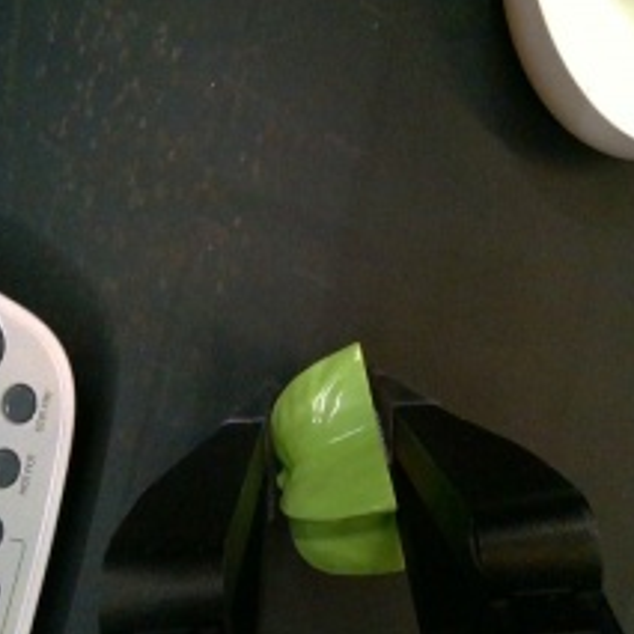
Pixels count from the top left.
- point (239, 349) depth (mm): 150
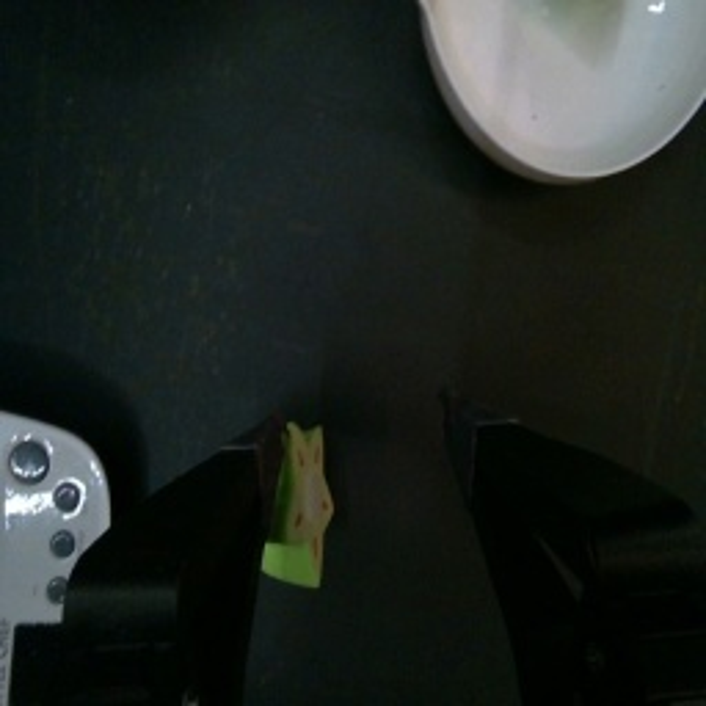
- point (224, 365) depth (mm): 171
